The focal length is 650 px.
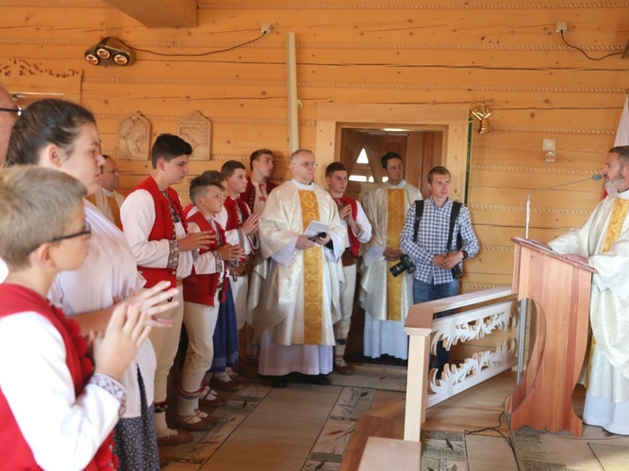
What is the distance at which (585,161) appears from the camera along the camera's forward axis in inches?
206

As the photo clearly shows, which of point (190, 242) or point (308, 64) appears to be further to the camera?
point (308, 64)

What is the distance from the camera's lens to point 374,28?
5470 mm

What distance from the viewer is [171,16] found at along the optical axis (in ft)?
17.5

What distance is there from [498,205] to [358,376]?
71.2 inches

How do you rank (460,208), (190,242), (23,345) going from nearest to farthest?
(23,345) < (190,242) < (460,208)

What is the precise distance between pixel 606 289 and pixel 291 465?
2171mm

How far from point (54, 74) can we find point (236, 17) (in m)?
1.71

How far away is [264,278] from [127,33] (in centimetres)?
253

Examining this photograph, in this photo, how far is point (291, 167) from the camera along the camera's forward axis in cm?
504

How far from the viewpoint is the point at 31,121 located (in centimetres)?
154

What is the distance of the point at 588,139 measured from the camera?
5.23 metres

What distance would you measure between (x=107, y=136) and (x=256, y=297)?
6.71ft

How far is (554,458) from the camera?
3.48 meters

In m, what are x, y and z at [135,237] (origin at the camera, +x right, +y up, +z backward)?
(-0.86, -0.01, -3.14)

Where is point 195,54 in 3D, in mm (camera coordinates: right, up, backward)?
(-1038, 1586, -5716)

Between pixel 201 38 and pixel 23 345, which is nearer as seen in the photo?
pixel 23 345

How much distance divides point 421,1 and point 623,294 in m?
2.91

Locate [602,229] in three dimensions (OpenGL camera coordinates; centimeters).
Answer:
(186, 4, -422)

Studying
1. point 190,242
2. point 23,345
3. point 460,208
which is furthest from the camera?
point 460,208

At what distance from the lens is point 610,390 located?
400 centimetres

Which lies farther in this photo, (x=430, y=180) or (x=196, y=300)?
(x=430, y=180)

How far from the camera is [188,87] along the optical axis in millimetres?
5724
